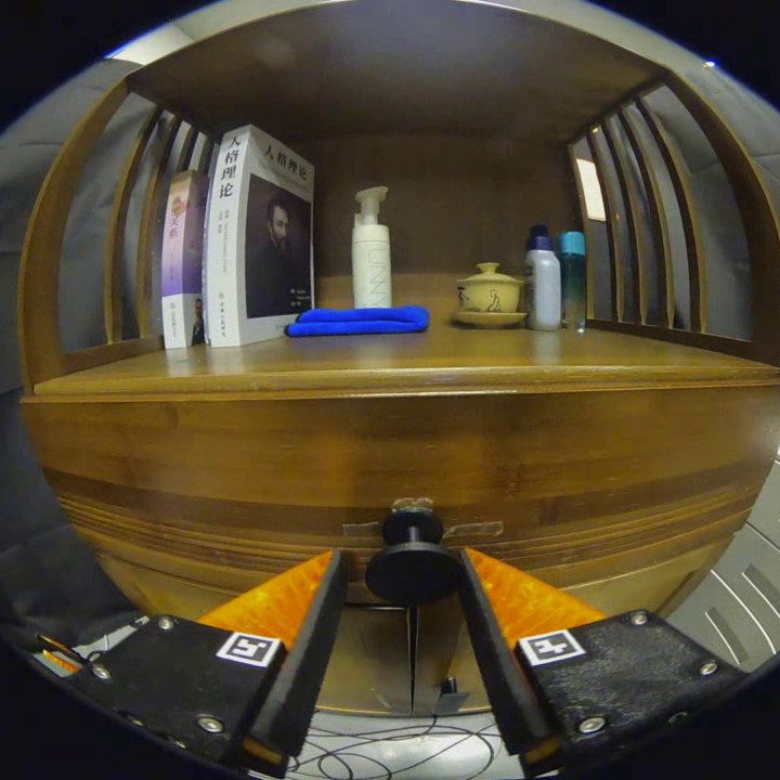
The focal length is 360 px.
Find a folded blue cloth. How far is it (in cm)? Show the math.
Pixel: (359, 320)
Edges: (290, 324), (427, 318)
Span in pixels = √((427 - 290)² + (324 - 318)²) = 137 px
True span ≈ 13.5 cm
Distance = focal length × true span / span in pixels = 360 × 13.5 / 137 = 35.5 cm
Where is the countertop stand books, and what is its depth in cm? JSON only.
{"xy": [243, 244], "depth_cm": 26.3}
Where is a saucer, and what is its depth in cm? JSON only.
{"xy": [489, 320], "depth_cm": 35.8}
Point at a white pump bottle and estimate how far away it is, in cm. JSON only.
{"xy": [369, 256], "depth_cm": 35.6}
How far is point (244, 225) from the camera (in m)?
0.260
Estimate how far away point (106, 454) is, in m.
0.156
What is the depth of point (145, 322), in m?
0.285
